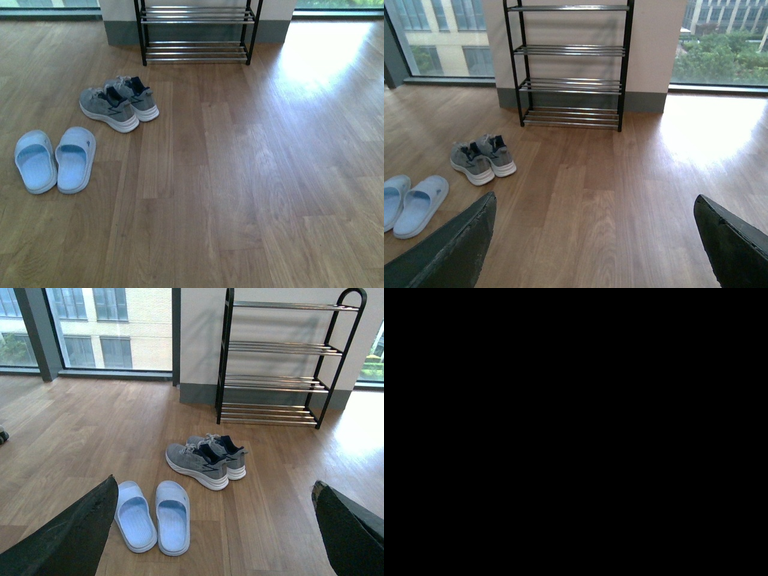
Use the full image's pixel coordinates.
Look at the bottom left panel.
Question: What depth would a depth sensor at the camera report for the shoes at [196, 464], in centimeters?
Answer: 80.4

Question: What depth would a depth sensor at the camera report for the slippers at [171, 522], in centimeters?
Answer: 64.7

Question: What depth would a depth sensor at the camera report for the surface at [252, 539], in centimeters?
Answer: 64.0

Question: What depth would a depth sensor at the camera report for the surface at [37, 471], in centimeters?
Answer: 86.1

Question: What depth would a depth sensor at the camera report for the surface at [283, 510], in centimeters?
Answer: 71.9

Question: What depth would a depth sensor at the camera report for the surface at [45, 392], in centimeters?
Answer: 153.6

